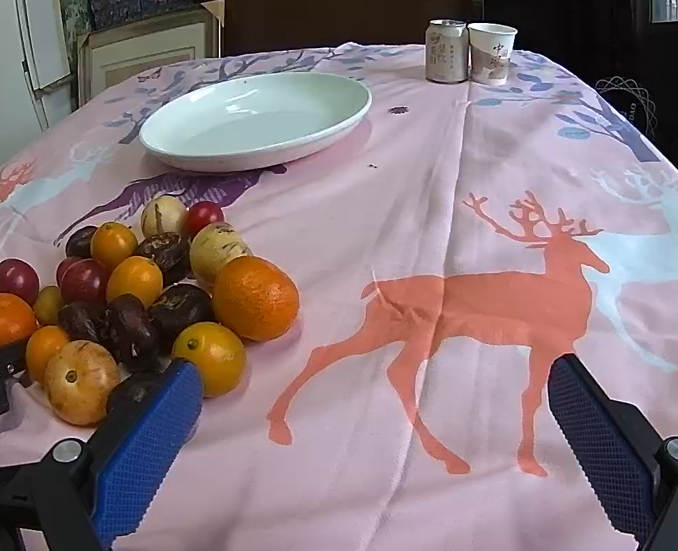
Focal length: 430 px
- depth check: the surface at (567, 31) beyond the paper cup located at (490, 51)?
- yes
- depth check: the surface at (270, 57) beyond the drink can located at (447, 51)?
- yes
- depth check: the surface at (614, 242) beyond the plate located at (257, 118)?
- no
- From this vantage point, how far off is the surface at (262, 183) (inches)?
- 14.5 in
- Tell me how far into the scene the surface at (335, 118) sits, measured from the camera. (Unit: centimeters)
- 44.7 cm
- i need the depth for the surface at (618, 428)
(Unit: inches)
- 2.8 in
